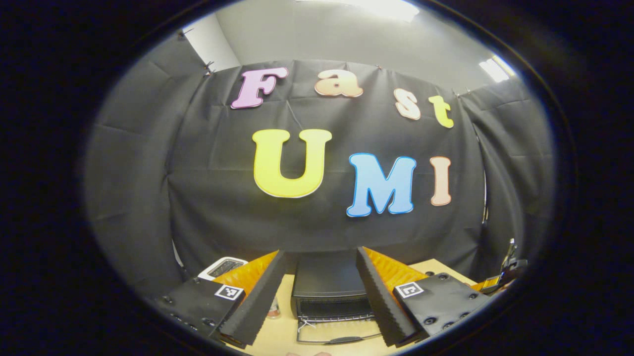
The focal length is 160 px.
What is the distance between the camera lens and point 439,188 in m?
0.704

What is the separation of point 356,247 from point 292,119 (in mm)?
755

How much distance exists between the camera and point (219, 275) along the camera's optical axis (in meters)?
0.363

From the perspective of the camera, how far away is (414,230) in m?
0.684

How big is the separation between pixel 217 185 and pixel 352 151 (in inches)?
26.26

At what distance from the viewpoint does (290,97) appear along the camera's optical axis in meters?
0.702

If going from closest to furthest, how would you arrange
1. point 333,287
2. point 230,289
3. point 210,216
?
point 230,289, point 333,287, point 210,216

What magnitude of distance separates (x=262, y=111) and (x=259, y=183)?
1.352 feet

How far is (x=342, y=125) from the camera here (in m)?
0.703

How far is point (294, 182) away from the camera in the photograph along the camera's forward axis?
665 mm

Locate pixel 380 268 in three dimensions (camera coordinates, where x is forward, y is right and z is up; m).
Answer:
(0.099, 0.049, -0.078)

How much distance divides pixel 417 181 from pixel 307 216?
588 millimetres

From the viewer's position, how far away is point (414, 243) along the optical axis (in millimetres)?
683

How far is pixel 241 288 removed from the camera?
7.0 cm

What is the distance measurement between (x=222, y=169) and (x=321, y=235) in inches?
22.85

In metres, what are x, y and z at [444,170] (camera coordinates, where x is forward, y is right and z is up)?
(0.710, 0.747, 0.070)

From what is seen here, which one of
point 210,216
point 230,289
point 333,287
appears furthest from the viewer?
point 210,216

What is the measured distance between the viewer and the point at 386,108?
28.18 inches

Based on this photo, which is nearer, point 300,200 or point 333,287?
point 333,287

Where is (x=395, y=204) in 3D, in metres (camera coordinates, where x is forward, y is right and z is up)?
(0.691, 0.376, -0.130)

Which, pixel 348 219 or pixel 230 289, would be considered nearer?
pixel 230 289

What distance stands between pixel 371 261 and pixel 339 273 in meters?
0.419

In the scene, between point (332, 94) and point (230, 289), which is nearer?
point (230, 289)
